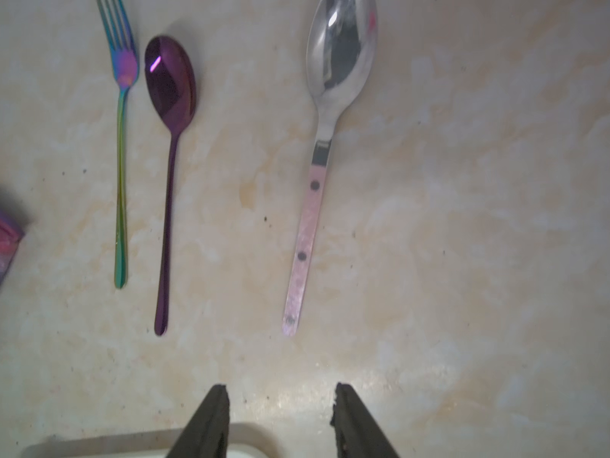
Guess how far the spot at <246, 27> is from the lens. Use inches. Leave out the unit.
7.0
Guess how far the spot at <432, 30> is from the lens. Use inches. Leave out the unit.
6.5
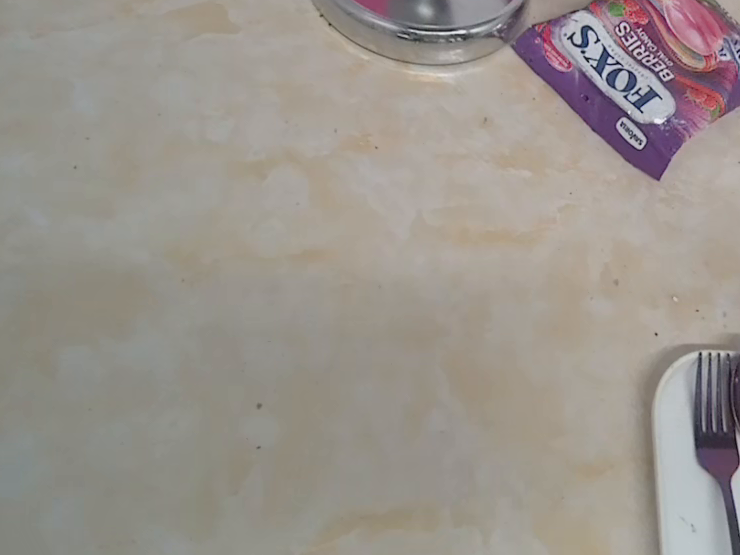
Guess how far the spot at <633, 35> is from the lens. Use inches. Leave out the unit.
15.3
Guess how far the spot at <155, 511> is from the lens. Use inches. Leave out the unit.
12.9
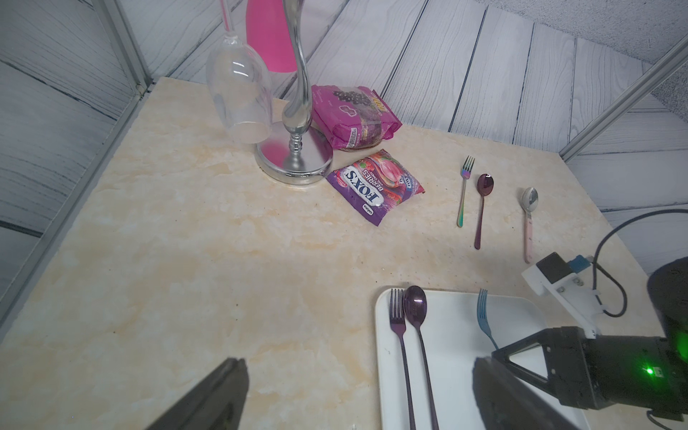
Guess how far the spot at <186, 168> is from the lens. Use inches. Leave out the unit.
15.2
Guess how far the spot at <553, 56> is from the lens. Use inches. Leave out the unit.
23.7
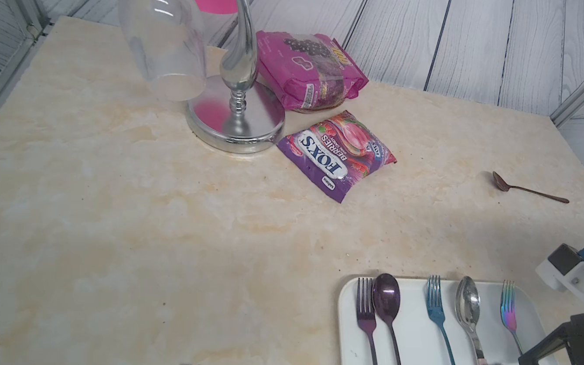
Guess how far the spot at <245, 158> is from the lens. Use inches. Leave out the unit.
17.0
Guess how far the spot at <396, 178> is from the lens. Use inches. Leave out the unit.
18.5
